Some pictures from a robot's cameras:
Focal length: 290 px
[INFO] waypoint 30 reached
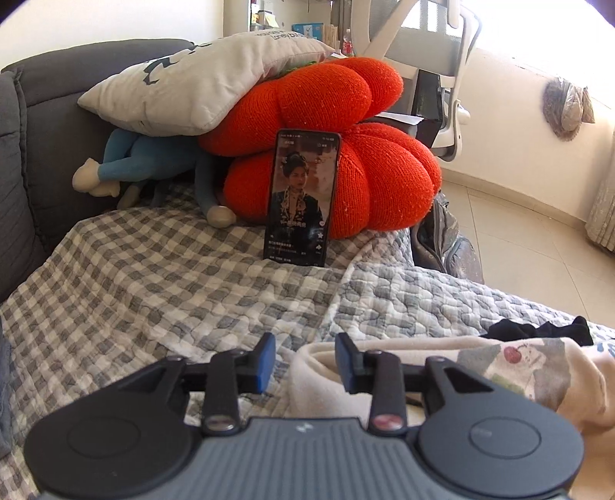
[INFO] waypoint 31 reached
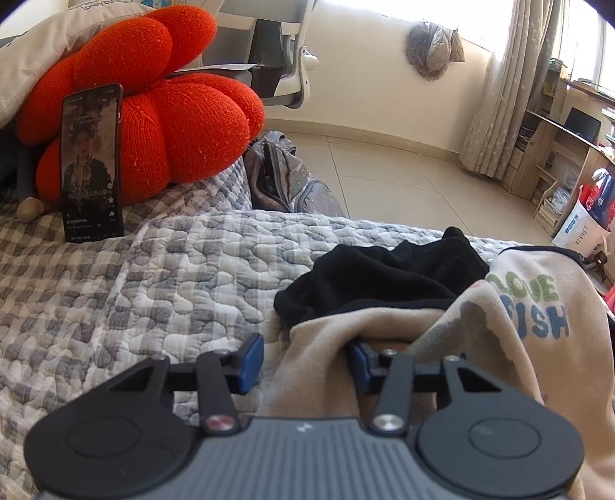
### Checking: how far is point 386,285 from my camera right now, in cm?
17.7 cm.

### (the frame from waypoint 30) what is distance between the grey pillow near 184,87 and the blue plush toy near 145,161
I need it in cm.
16.2 cm.

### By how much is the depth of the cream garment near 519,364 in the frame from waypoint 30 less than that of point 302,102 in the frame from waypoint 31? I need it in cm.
74.6 cm.

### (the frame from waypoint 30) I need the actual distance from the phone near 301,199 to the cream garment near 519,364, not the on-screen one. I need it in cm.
27.2 cm.

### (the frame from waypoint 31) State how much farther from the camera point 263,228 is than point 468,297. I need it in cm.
13.5 cm.

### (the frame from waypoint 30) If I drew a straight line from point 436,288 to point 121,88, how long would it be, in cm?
57.0 cm.

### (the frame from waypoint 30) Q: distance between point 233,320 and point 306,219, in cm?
13.9 cm.

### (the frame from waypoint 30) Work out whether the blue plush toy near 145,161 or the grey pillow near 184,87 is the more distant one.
The blue plush toy.

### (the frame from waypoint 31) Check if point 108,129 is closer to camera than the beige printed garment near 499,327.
No.

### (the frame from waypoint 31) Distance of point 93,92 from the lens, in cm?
18.2 cm.

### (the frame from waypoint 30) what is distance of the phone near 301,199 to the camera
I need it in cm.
32.1 cm.

